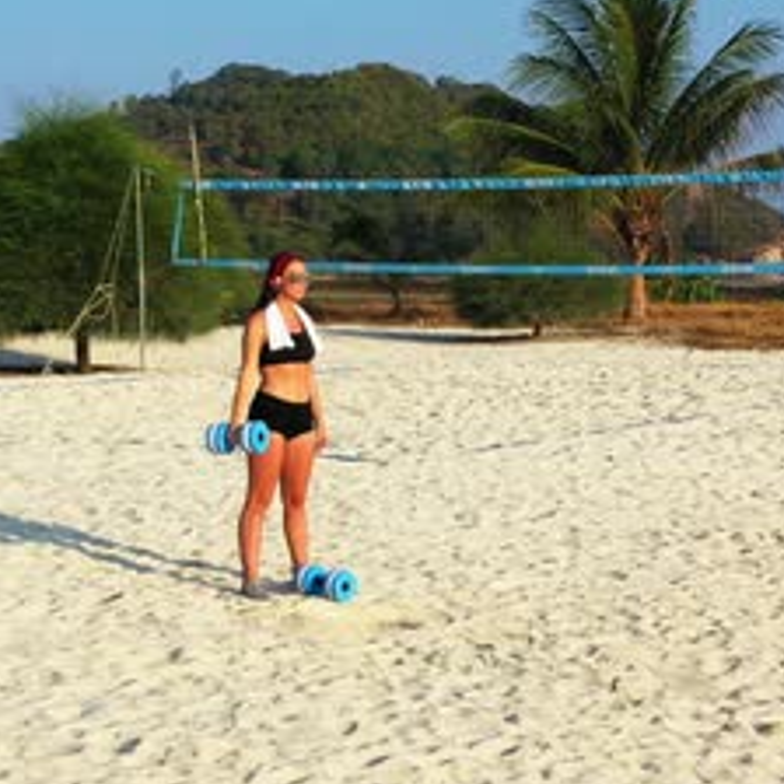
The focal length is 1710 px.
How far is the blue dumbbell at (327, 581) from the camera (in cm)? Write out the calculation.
Edge pixels: (294, 579), (360, 587)
True span ~ 24.2 cm
Span in the image = sqrt((360 - 294)**2 + (587 - 579)**2) = 66 px
Distance from the camera = focal length * true span / span in the image = 1710 * 24.2 / 66 = 627.0 cm
